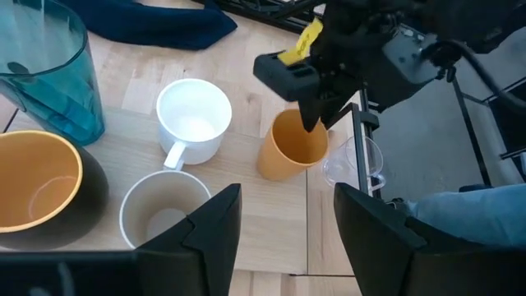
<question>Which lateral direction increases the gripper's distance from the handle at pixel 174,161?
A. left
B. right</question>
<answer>B</answer>
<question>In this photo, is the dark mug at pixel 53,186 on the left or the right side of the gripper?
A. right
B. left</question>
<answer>B</answer>
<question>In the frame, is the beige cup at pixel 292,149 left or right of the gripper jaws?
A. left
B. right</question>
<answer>B</answer>
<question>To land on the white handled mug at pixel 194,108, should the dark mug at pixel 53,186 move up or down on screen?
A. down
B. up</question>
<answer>B</answer>
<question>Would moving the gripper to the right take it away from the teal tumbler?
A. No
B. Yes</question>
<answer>B</answer>
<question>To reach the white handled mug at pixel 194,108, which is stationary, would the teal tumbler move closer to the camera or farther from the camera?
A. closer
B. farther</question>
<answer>B</answer>
